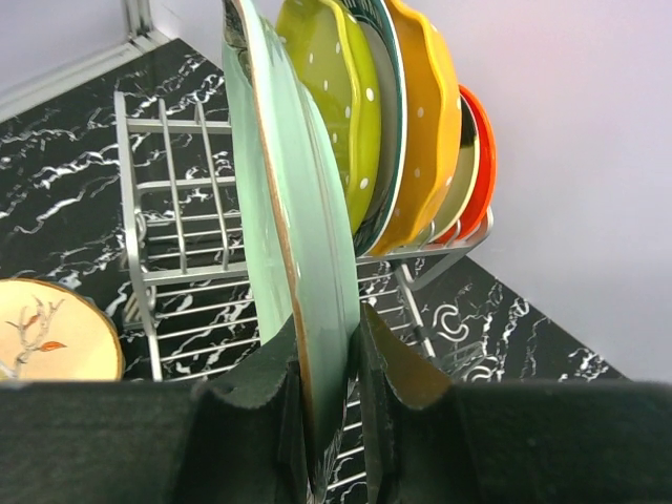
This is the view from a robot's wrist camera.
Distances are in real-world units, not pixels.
Prompt: How far from point column 17, row 327 is point column 43, row 266?
Response: 3 in

Prompt: How far from point column 378, row 324 is point column 228, row 347?
Response: 16 in

Prompt: How far from point column 329, row 277 is point column 515, row 237?
Response: 21 in

Prompt: i need the depth for point column 329, row 277
Response: 4 in

Prompt: How far does point column 228, row 347 lie from the point of view of this shot?
Response: 19 in

